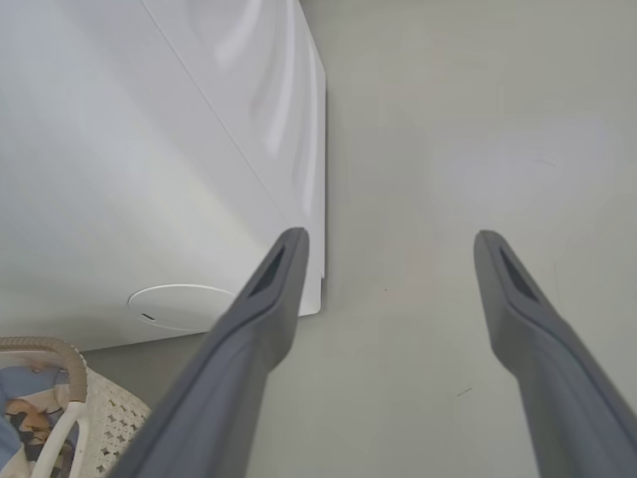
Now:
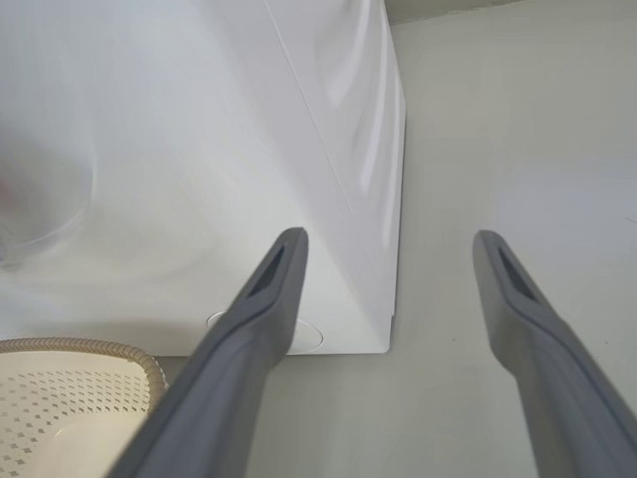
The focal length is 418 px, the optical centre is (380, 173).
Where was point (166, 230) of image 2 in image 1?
[56, 208]
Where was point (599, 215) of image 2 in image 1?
[511, 158]
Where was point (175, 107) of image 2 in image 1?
[29, 70]
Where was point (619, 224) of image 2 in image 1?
[528, 165]
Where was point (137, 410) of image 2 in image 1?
[72, 406]
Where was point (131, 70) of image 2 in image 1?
out of view
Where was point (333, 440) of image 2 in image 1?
[272, 401]
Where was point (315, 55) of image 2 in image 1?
[193, 15]
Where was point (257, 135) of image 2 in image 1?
[123, 93]
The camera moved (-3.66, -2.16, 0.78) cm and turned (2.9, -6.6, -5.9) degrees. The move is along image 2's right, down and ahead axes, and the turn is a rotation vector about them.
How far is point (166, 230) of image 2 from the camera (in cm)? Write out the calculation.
Match in image 1: (56, 208)
Lens distortion: too large to triangulate
Depth: about 27.6 cm
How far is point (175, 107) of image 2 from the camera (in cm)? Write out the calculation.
Match in image 1: (29, 70)
Lens distortion: too large to triangulate
Depth: about 19.9 cm
